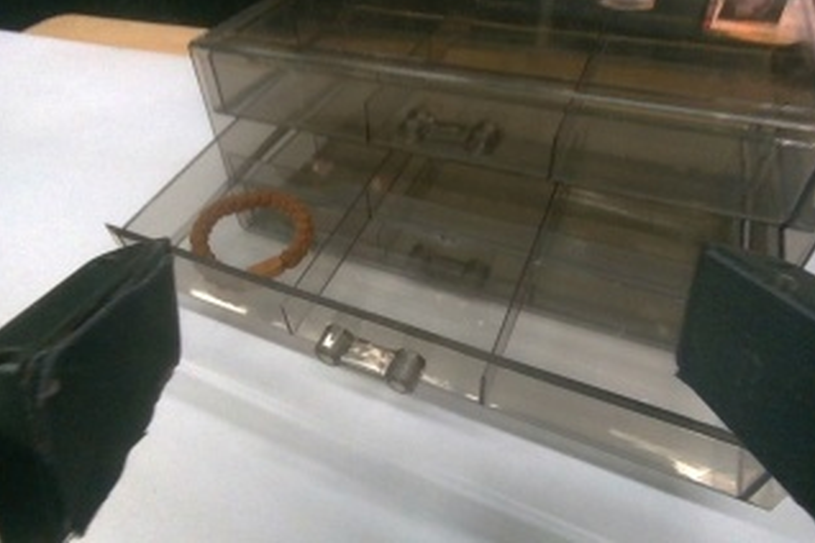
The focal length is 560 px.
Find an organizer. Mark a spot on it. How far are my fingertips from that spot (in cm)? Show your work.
Where the fingertips would meet: at (414, 267), depth ≈ 11.2 cm
Organizer: at (524, 126), depth ≈ 18.9 cm
Forward = object depth - fingertip depth = 18.9 - 11.2 = 7.7 cm
Right of the fingertips ≈ 4.3 cm
Down from the fingertips ≈ -4.3 cm
Distance = sqrt(forward^2 + right^2 + down^2) = sqrt(7.7^2 + 4.3^2 + (-4.3)^2) = 9.8 cm
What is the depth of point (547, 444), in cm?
19.8
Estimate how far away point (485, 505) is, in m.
0.184
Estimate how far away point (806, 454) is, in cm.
6.9
